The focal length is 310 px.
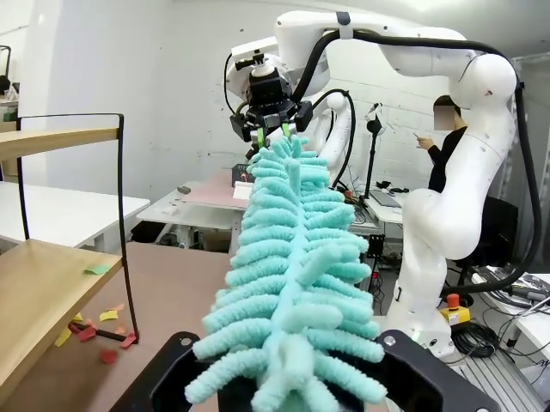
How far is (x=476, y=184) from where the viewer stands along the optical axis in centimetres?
51.9

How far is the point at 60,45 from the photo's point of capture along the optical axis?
4.328 ft

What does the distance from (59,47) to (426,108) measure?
3493 mm

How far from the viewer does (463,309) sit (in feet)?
2.404

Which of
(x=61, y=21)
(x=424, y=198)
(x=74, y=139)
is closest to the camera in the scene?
(x=74, y=139)

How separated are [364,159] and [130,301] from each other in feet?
9.472

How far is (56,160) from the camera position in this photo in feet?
4.936

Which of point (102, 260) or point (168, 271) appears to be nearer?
point (102, 260)

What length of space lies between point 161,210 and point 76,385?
166.5 centimetres

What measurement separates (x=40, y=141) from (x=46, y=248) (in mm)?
255

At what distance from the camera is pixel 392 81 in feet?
10.084

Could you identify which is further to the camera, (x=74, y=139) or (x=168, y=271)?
(x=168, y=271)

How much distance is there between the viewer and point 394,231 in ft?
11.573

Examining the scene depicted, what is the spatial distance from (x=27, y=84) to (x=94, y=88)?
0.559 meters

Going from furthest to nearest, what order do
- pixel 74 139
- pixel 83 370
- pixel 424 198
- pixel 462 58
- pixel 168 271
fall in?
pixel 168 271, pixel 424 198, pixel 462 58, pixel 83 370, pixel 74 139

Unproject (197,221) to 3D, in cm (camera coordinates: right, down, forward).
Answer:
(-47.0, 6.2, 182.2)

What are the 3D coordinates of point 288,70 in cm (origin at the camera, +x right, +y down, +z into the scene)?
(2.3, -26.3, 54.7)

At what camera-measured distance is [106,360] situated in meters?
0.390

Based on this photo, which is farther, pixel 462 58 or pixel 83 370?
pixel 462 58

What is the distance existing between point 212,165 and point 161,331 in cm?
294.9

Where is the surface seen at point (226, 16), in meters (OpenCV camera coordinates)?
(-0.535, -2.093, 2.883)

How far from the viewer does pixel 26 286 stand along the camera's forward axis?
0.921ft

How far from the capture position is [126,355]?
41.4cm
